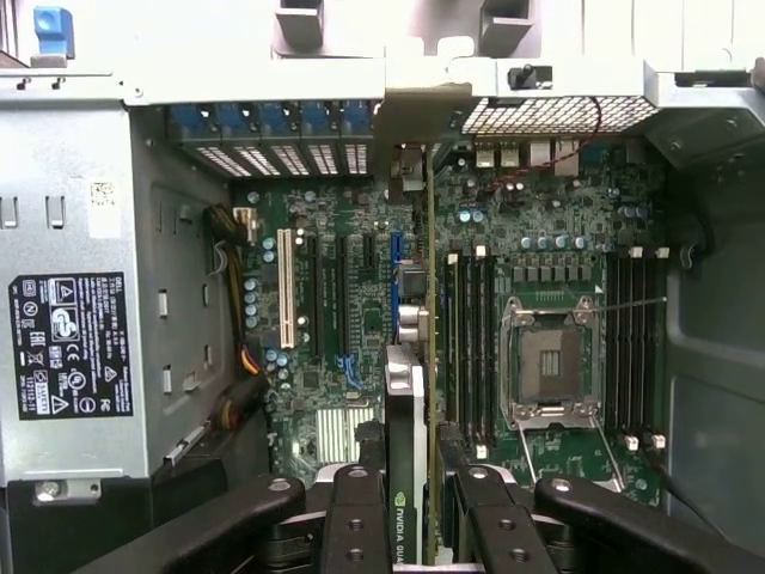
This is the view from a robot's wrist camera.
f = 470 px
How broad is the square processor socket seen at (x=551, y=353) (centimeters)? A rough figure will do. 5 centimeters
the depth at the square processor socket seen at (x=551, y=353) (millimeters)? 358 millimeters
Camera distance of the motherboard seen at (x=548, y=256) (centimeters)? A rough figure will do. 35 centimeters
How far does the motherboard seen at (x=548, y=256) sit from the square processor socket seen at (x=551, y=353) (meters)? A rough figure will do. 0.07 meters
